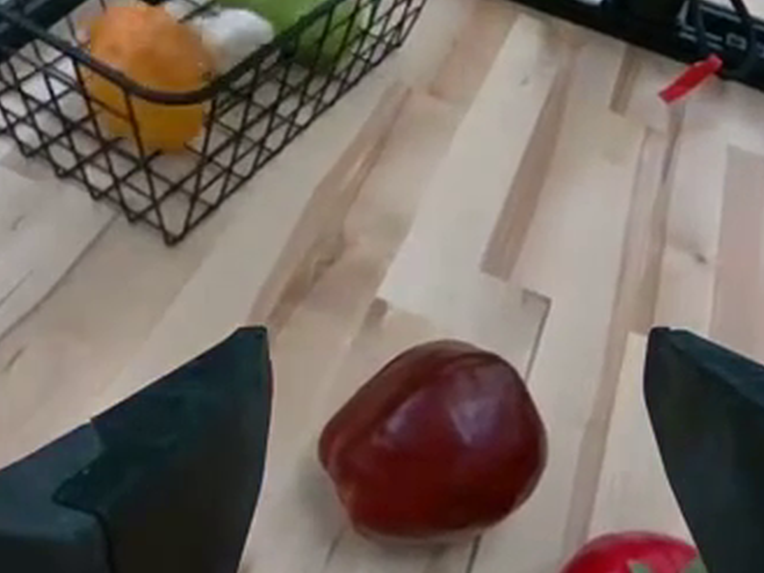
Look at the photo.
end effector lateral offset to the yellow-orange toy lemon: 14 centimetres left
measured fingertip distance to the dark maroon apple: 17 centimetres
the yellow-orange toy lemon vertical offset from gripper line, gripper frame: 1 centimetre up
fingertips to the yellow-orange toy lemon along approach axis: 31 centimetres
